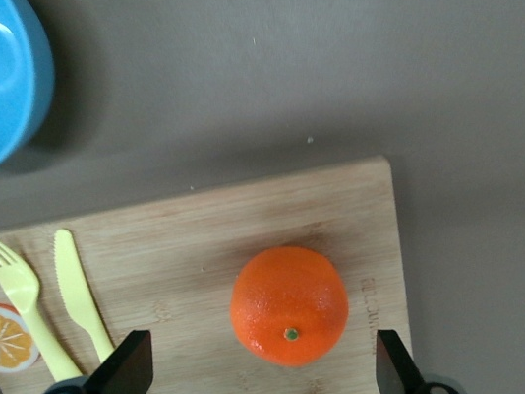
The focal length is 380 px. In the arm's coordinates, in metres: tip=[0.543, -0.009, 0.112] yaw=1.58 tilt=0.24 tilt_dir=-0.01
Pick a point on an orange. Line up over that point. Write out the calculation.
Orange: pixel (288, 305)
Where the gripper would land: (272, 257)
Gap right in the image ≈ 0.010 m
Gap up in the image ≈ -0.020 m
Image right, in the arm's axes = (cos(yaw), sin(yaw)) = (cos(1.58), sin(1.58)) = (-0.009, 1.000)
Image up, in the arm's axes = (-sin(yaw), cos(yaw)) = (-1.000, -0.009)
Move = gap right · image right + gap up · image up = 0.010 · (-0.009, 1.000) + (-0.020) · (-1.000, -0.009) = (0.020, 0.010) m
New position = tip + move = (0.543, -0.009) + (0.020, 0.010) = (0.563, 0.001) m
Length of the move = √(0.020² + 0.010²) = 0.022 m
Lined up already (within 0.02 m)? 0.022 ≥ 0.02, so no
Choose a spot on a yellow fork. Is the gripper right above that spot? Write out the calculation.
Yellow fork: pixel (16, 290)
Where the gripper would land: (272, 257)
Gap right in the image ≈ -0.183 m
Gap up in the image ≈ -0.033 m
Image right, in the arm's axes = (cos(yaw), sin(yaw)) = (cos(1.58), sin(1.58)) = (-0.009, 1.000)
Image up, in the arm's axes = (-sin(yaw), cos(yaw)) = (-1.000, -0.009)
Move = gap right · image right + gap up · image up = -0.183 · (-0.009, 1.000) + (-0.033) · (-1.000, -0.009) = (0.035, -0.183) m
New position = tip + move = (0.543, -0.009) + (0.035, -0.183) = (0.578, -0.192) m
Length of the move = √(0.035² + (-0.183)²) = 0.186 m
Lined up (within 0.02 m)? 0.186 ≥ 0.02, so no
